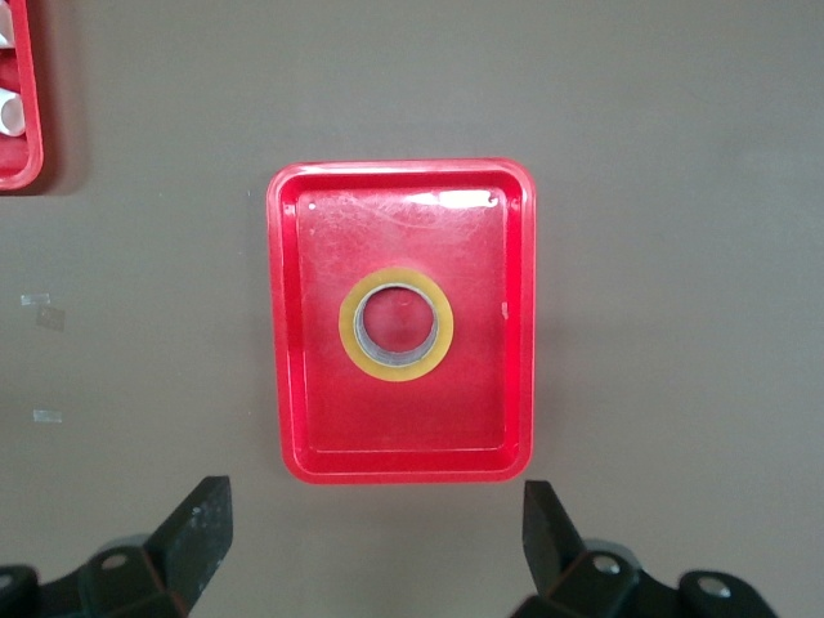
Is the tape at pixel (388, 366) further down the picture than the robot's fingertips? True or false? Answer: False.
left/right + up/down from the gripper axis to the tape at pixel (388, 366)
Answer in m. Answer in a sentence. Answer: To line the gripper up with the tape at pixel (388, 366) in its own frame, it should move 0.013 meters left and 0.033 meters down.
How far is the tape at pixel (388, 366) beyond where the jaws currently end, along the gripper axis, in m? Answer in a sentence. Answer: Counting only the direction the gripper points, the tape at pixel (388, 366) is ahead of the jaw tips by 0.326 meters.
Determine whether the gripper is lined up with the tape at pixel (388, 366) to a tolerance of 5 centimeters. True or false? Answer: True
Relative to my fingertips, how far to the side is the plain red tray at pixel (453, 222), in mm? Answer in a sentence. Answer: To line the gripper up with the plain red tray at pixel (453, 222), it needs to move 54 millimeters right.
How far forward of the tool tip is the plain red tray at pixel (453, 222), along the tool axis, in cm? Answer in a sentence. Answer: For the fingertips to be even with the plain red tray at pixel (453, 222), the arm must advance 37.0 centimeters.
